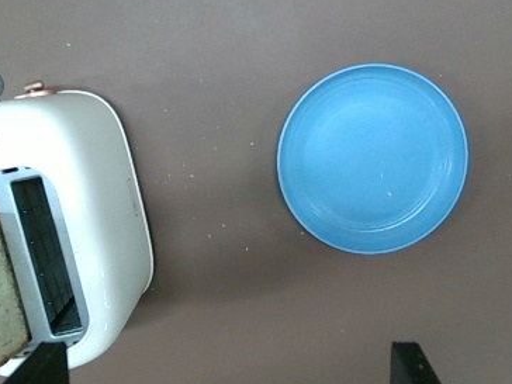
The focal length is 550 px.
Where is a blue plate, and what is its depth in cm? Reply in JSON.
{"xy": [374, 156], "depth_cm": 58.0}
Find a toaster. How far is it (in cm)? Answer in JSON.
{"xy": [94, 184], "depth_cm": 43.9}
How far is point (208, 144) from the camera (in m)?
0.580
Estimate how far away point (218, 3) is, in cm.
56.2
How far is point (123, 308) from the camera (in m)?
0.461
